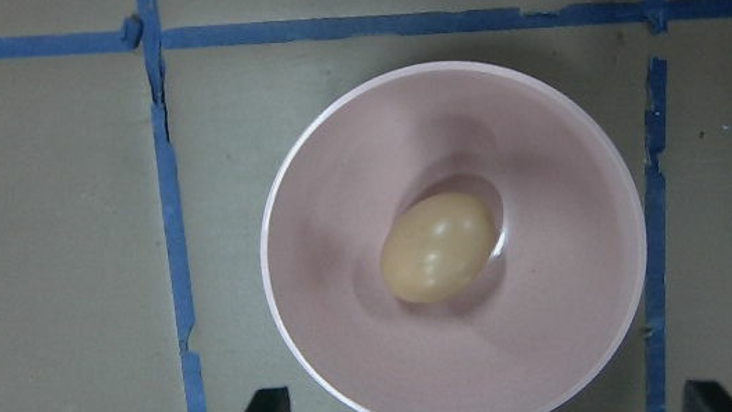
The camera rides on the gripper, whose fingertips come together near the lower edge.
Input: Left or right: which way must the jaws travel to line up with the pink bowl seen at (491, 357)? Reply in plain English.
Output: To line up with the pink bowl seen at (491, 357), the gripper must shift right.
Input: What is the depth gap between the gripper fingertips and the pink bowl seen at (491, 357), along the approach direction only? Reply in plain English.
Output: The remaining forward travel before the fingers are even with the pink bowl seen at (491, 357) is 13.4 cm.
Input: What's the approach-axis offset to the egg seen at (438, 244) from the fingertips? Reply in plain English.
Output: The axial distance from the jaws to the egg seen at (438, 244) is 12.0 cm.
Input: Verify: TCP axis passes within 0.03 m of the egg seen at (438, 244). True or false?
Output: true
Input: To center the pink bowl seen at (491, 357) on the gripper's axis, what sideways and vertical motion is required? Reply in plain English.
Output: The alignment correction needed for the pink bowl seen at (491, 357) in the gripper's own frame is 1.5 cm to the right and 4.3 cm down.
